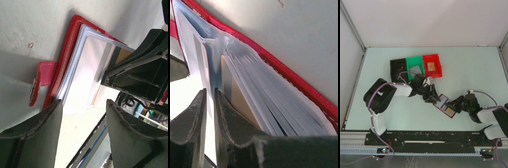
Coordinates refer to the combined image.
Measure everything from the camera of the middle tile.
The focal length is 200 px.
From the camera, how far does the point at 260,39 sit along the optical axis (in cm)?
10.1

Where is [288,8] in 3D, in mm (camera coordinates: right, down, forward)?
(13, -29, 80)

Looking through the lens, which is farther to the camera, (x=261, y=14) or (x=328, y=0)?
(x=261, y=14)

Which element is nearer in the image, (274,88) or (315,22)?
(315,22)

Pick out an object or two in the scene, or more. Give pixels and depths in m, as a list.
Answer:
- stiff tan card [236,94]: 0.118 m
- limp sleeves [275,98]: 0.099 m

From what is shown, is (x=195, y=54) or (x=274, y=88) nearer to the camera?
(x=274, y=88)

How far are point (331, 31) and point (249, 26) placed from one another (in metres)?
0.04

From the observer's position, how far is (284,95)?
3.85 inches

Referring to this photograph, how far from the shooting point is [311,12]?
0.243ft

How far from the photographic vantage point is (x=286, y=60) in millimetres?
94

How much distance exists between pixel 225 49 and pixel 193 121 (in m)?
0.05

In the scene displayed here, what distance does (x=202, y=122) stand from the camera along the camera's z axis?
89 mm

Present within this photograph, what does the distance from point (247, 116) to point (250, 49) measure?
35 millimetres

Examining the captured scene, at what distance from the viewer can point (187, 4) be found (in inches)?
5.45

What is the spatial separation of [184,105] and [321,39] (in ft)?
1.01

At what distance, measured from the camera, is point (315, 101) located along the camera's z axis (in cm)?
9.1

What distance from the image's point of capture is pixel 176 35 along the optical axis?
0.594 feet

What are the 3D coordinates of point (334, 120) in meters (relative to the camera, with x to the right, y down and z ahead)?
(0.030, 0.014, 0.088)
